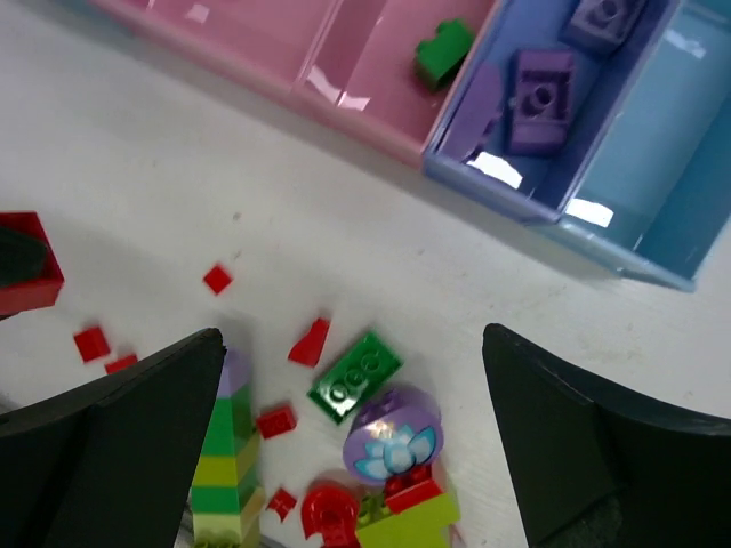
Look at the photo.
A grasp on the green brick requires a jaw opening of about 33 mm.
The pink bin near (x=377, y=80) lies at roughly 292 mm from the camera.
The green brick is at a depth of 307 mm.
